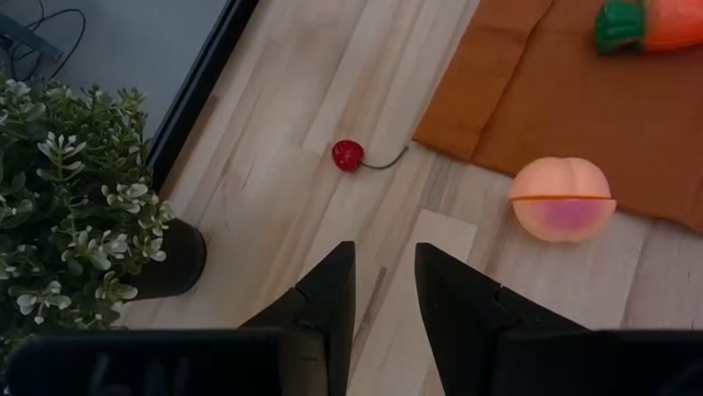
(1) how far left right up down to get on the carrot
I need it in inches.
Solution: 7.0 right / 3.3 up
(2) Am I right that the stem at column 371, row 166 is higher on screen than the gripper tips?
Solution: Yes.
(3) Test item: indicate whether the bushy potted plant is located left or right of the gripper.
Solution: left
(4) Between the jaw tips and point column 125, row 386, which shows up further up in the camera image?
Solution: The jaw tips.
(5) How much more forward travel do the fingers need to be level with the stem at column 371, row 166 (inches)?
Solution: 7.3
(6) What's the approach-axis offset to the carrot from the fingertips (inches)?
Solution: 5.8
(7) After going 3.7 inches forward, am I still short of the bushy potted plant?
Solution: No.
